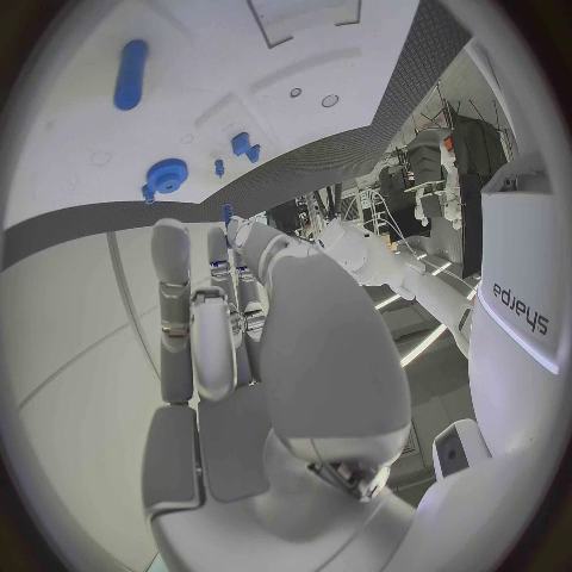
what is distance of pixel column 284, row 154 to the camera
I'd estimate 26.9 centimetres.
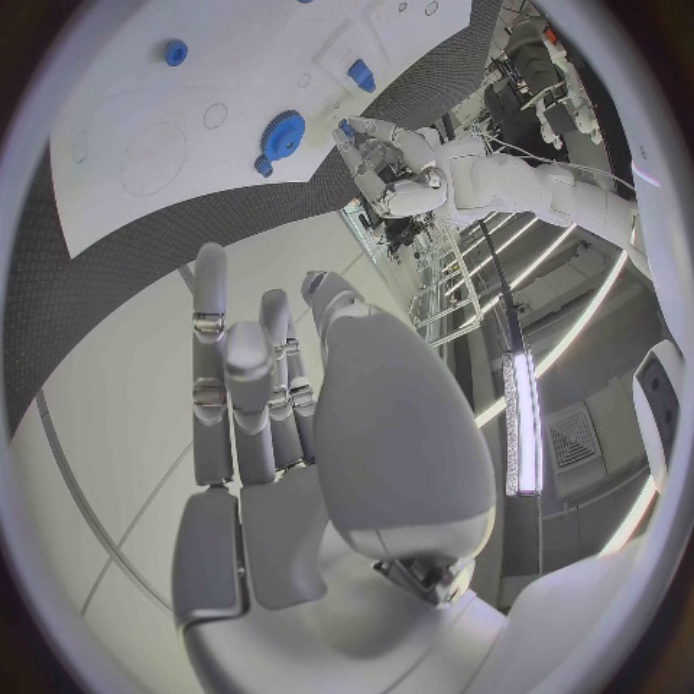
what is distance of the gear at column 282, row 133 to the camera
I'd estimate 17.7 centimetres.
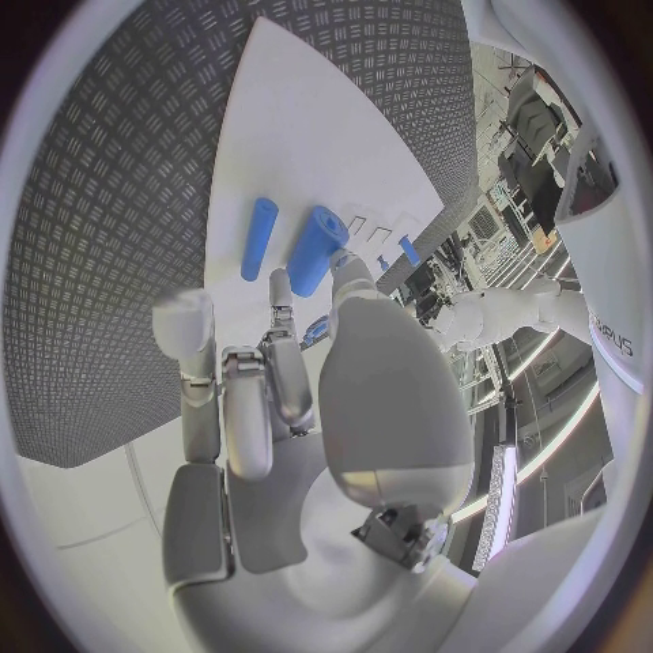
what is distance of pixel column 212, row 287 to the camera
I'd estimate 12.8 centimetres.
